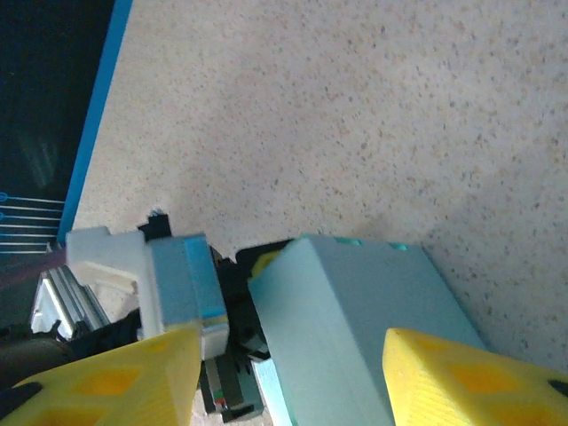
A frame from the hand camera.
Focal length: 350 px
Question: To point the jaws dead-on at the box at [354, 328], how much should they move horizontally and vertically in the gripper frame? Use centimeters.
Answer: 2.4 cm right / 2.3 cm down.

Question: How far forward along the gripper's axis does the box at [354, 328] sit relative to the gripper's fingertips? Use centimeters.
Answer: About 3.0 cm.

